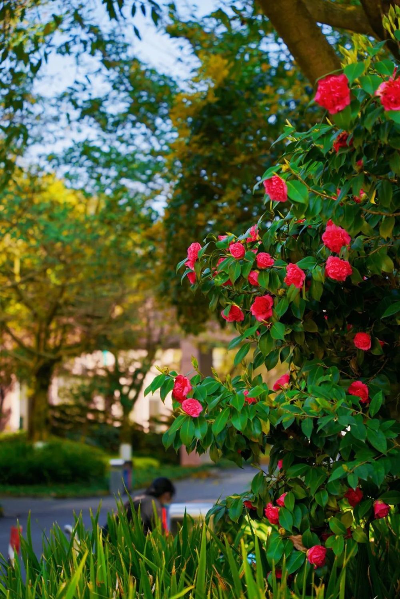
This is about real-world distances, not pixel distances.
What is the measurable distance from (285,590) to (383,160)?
66.0 inches

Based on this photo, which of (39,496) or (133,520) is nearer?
(133,520)

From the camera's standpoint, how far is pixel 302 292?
3199 millimetres

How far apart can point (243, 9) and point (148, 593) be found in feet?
22.8

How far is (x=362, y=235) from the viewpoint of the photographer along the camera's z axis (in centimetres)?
320

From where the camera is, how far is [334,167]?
286 centimetres

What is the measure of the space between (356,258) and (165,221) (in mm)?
6704

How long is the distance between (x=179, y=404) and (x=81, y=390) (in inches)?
983

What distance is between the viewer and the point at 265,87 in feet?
31.3

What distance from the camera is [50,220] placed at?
16672 millimetres

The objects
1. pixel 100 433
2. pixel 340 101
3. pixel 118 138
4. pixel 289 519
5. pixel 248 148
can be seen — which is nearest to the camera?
pixel 340 101

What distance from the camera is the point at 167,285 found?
998 cm

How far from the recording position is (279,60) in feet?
32.0

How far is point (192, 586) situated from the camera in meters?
2.90

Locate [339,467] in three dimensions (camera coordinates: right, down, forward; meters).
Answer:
(0.54, 0.65, 2.93)

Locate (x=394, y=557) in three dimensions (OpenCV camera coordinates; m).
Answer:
(0.94, 1.25, 3.68)

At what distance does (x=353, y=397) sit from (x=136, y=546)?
1.46m

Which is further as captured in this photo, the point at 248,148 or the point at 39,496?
the point at 39,496

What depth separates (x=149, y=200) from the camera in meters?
14.1

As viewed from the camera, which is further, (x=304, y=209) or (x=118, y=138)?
(x=118, y=138)

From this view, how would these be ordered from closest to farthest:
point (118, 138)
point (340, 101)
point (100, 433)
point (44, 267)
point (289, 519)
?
point (340, 101), point (289, 519), point (118, 138), point (44, 267), point (100, 433)

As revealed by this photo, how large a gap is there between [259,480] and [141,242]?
11898mm

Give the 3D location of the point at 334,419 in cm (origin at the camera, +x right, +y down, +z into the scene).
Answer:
(52, 46, 293)
